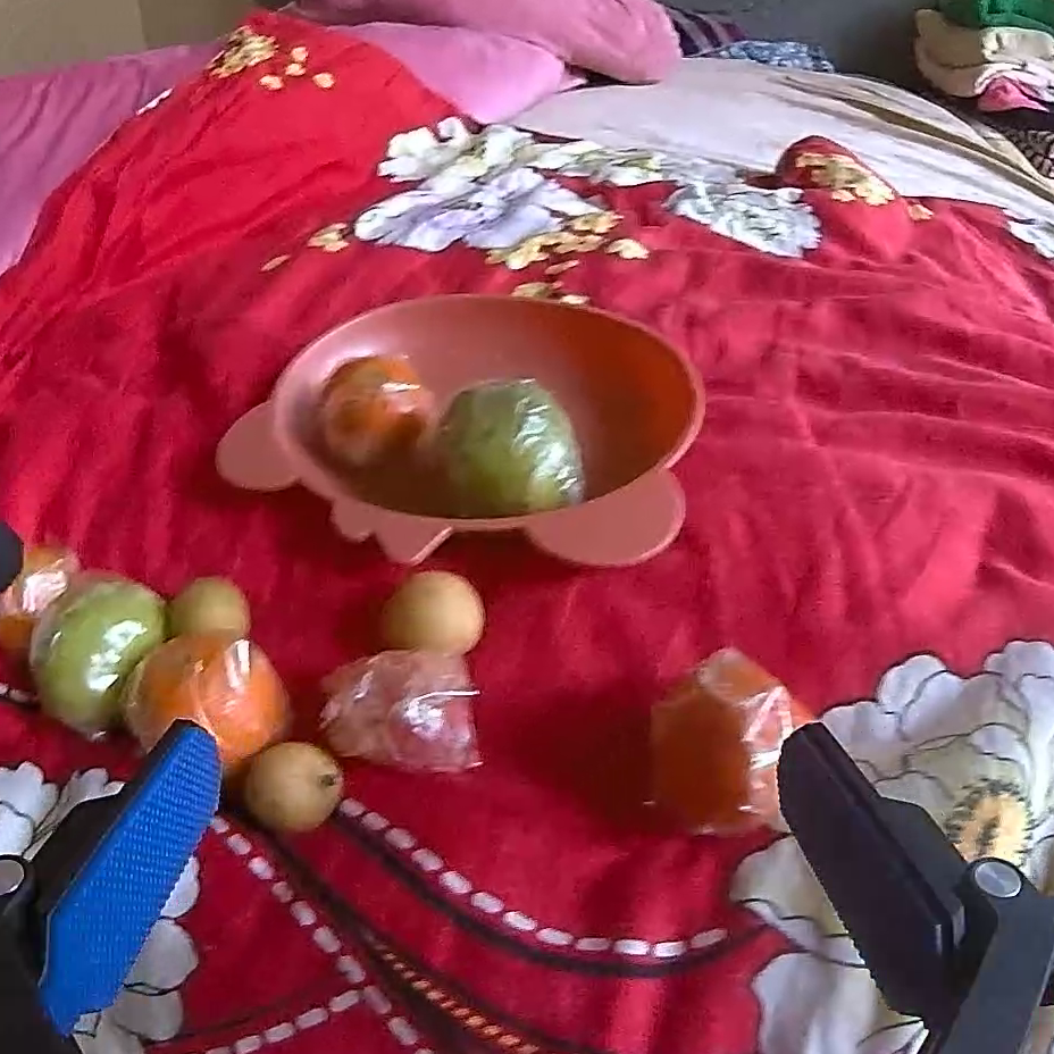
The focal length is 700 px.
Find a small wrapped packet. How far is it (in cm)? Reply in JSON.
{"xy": [407, 724], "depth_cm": 15.7}
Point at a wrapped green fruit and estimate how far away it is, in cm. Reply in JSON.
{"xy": [512, 449], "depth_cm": 19.9}
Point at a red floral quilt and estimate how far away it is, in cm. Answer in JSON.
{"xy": [904, 494], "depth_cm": 19.8}
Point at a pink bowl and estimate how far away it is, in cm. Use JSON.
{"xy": [620, 381], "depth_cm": 25.8}
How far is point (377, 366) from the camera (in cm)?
23.9
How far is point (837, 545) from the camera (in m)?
0.188
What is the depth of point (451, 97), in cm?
57.9
